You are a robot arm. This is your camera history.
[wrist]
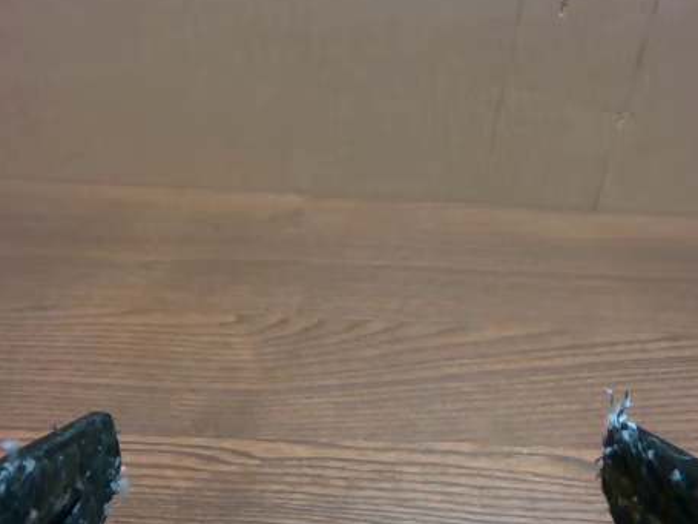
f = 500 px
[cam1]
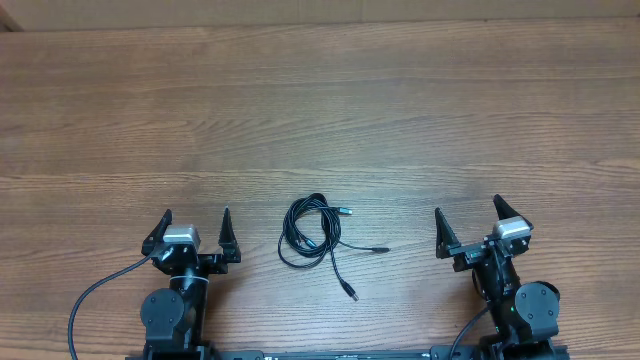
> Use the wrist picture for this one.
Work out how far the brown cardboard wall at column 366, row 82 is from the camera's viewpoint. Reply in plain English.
Depth: 56.0 cm.
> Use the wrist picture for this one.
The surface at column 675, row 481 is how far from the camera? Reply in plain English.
Roughly 7.2 cm from the viewpoint.
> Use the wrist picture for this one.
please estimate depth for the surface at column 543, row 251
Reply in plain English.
It's about 51.9 cm away.
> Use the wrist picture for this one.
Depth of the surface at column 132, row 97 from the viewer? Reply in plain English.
Maybe 57.7 cm.
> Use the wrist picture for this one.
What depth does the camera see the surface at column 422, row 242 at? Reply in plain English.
Depth: 52.6 cm.
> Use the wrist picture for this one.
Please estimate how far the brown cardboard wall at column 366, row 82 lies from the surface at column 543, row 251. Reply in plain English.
Somewhere around 26.8 cm.
